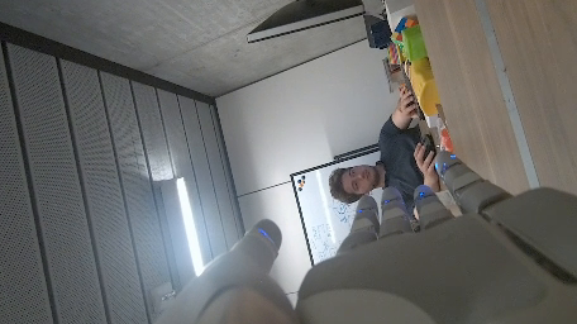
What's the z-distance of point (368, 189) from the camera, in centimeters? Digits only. 144.7
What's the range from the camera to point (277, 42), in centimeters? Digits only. 197.3
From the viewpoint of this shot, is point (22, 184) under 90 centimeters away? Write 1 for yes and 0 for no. 0
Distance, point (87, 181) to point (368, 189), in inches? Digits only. 54.5
